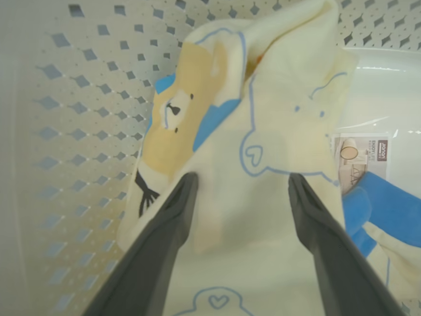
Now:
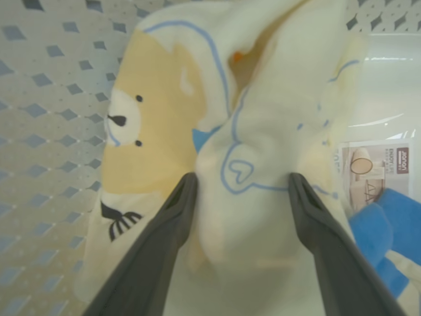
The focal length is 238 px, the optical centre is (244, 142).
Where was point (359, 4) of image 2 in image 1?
[354, 25]
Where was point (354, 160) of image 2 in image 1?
[343, 148]
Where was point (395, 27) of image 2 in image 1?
[382, 44]
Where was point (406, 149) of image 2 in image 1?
[385, 141]
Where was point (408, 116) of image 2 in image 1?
[389, 114]
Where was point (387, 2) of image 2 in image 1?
[375, 25]
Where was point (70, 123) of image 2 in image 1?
[125, 102]
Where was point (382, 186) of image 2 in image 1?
[364, 170]
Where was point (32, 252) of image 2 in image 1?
[92, 198]
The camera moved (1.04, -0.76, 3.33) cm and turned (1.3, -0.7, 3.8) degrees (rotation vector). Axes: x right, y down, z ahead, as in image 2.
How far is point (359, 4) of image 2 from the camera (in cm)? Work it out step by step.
In image 1: (354, 25)
Lens distortion: small
With the camera's turn undone = (354, 25) rotated by (-1.3, 0.7, -3.8) degrees = (348, 24)
Parallax in y = 24 − 4 = 20 px
Pixels from centre = 24 − 142 = -118 px
Depth = (focal length × move down − pixels from centre × move ahead) / parallax = (238 × (-0.76) − (-118) × 3.33) / 20 = (-180.88 − (-392.94)) / 20 = 212.06 / 20 = 10.6 cm
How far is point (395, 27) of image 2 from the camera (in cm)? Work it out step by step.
In image 1: (382, 44)
Lens distortion: small
With the camera's turn undone = (382, 44) rotated by (-1.3, 0.7, -3.8) degrees = (378, 41)
Parallax in x = 378 − 395 = -17 px
Pixels from centre = 378 − 244 = 134 px
Depth = (focal length × move right − pixels from centre × move ahead) / parallax = (238 × 1.04 − 134 × 3.33) / (-17) = (247.52 − 446.22) / (-17) = -198.7 / (-17) = 11.7 cm
